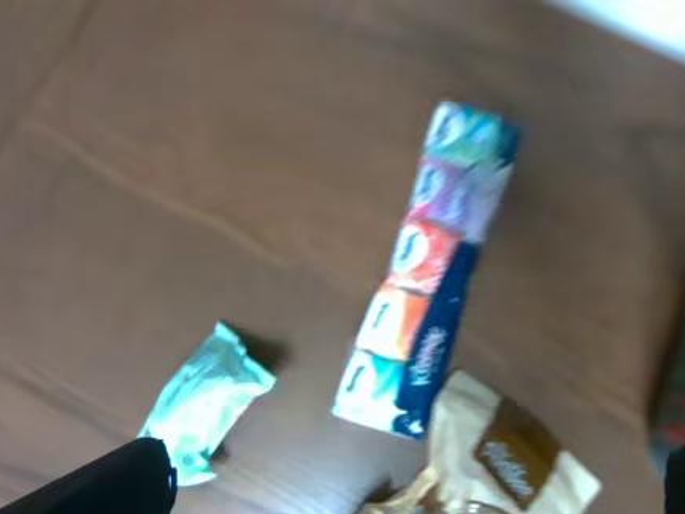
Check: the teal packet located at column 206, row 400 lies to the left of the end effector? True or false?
true
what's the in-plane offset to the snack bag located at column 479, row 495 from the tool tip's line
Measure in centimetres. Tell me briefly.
Approximately 4.6 cm right and 23.9 cm down.
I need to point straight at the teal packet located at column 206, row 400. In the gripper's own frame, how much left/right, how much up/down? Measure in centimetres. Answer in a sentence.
Move 16.0 cm left and 17.7 cm down.
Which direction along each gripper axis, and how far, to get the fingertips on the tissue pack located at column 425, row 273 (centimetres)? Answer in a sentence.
Move the gripper 0.6 cm right, 9.3 cm down and 28.9 cm forward.
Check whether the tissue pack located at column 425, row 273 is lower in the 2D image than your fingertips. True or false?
False.
